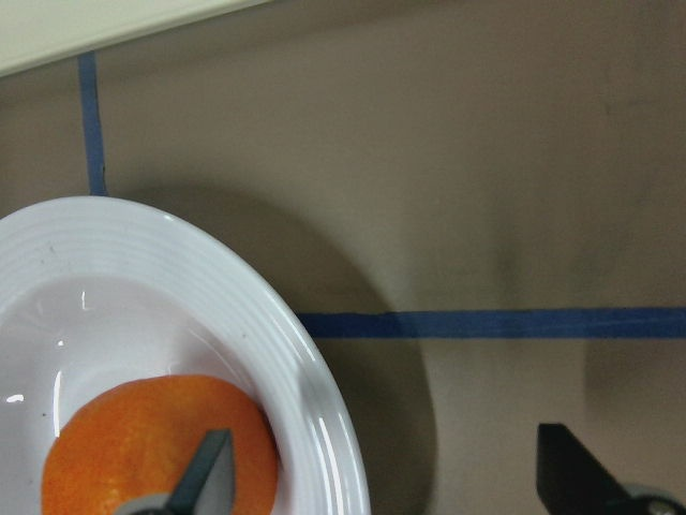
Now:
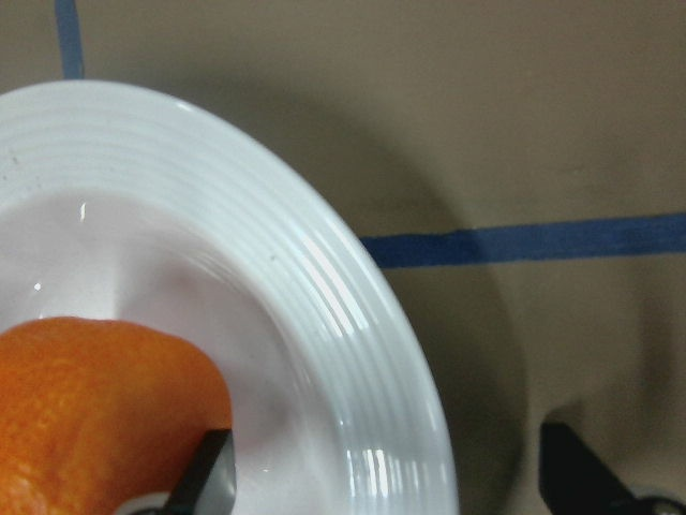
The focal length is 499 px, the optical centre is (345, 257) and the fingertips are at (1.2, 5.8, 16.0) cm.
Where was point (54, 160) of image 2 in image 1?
[81, 251]
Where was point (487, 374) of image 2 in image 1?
[408, 418]
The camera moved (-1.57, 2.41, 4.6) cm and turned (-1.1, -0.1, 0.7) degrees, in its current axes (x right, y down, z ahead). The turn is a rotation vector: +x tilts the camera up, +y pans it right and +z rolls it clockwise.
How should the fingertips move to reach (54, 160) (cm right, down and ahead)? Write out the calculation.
Same point in image 1: (81, 251)
Lens distortion: small
With the camera's turn undone = (81, 251) rotated by (1.1, 0.1, -0.7) degrees = (82, 245)
Parallax in y = 245 − 160 = 85 px
Pixels from centre = 245 − 257 = -12 px
Depth = (focal length × move down − pixels from centre × move ahead) / parallax = (499 × 2.41 − (-12) × 4.6) / 85 = (1202.59 − (-55.2)) / 85 = 1257.79 / 85 = 14.8 cm
Right of the camera = (x − centre x) × depth / focal length = (54 − 345) × 14.8 / 499 = -8.6 cm
Down from the camera = (y − centre y) × depth / focal length = (160 − 257) × 14.8 / 499 = -2.9 cm
From the fingertips = (right, down, depth) − fingertips = (-8.6, -2.9, 14.8) − (1.2, 5.8, 16.0) = (-9.8, -8.7, -1.2) cm
Between the fingers? no
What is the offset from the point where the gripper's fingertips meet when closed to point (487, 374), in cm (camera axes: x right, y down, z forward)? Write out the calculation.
Same point in image 1: (408, 418)
Lens distortion: small
With the camera's turn undone = (408, 418) rotated by (1.1, 0.1, -0.7) degrees = (410, 407)
Parallax in x = 410 − 487 = -77 px
Pixels from centre = 410 − 345 = 65 px
Depth = (focal length × move right − pixels from centre × move ahead) / parallax = (499 × (-1.57) − 65 × 4.6) / (-77) = (-783.43 − 299) / (-77) = -1082.43 / (-77) = 14.1 cm
Right of the camera = (x − centre x) × depth / focal length = (487 − 345) × 14.1 / 499 = 4.0 cm
Down from the camera = (y − centre y) × depth / focal length = (374 − 257) × 14.1 / 499 = 3.3 cm
From the fingertips = (right, down, depth) − fingertips = (4.0, 3.3, 14.1) − (1.2, 5.8, 16.0) = (2.8, -2.5, -1.9) cm
Between the fingers? no
